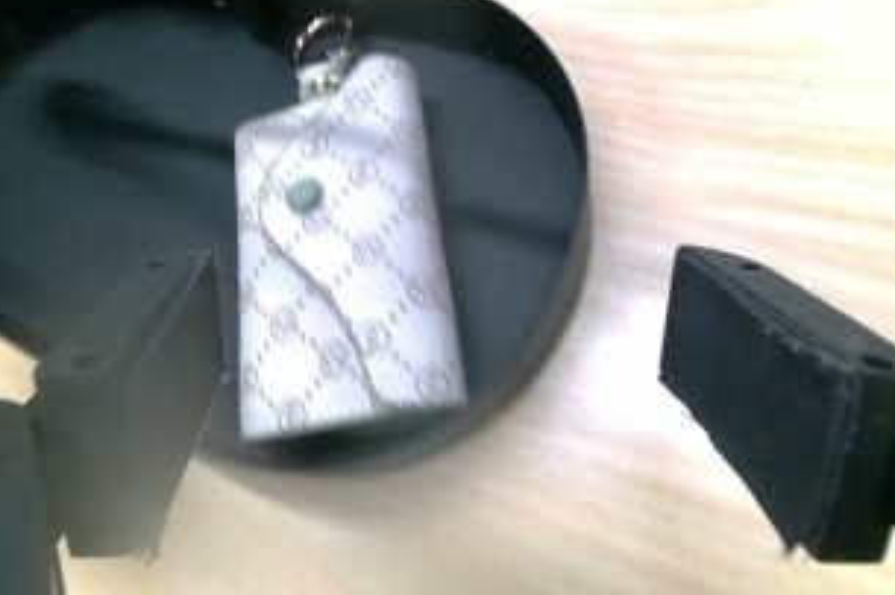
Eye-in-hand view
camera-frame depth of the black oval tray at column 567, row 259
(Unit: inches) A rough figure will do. approximately 6 inches
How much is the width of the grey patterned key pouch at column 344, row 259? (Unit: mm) approximately 59 millimetres
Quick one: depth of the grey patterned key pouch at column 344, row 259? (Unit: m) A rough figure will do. approximately 0.17 metres
